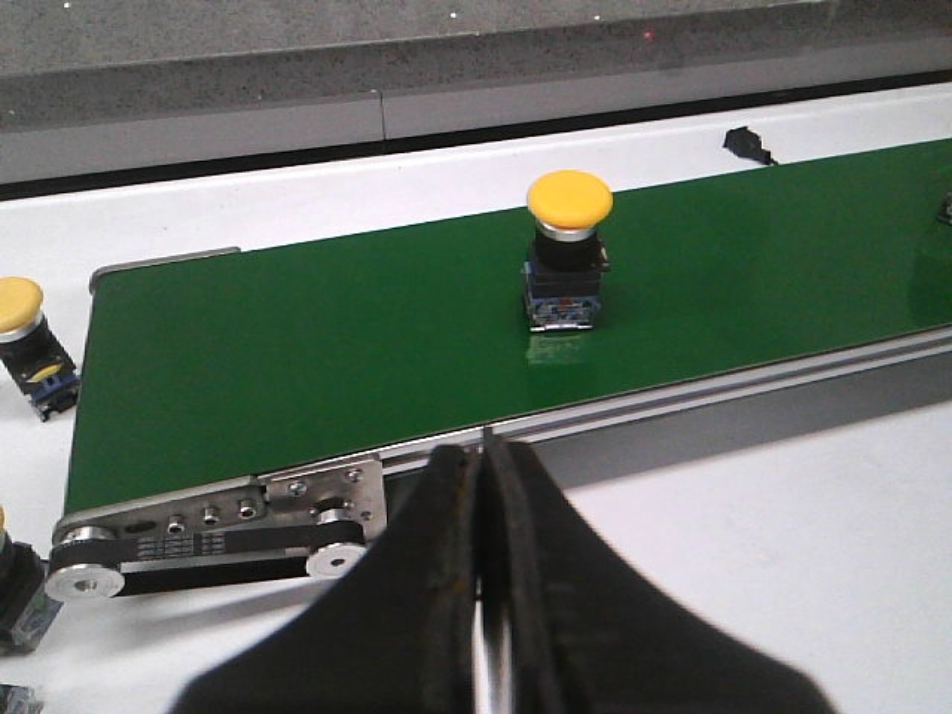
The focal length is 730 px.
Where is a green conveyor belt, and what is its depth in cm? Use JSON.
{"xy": [232, 365], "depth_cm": 34.9}
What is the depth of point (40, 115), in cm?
51.0
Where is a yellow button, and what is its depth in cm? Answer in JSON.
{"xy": [570, 200], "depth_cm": 31.4}
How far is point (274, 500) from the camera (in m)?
0.31
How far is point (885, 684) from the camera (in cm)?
31.6
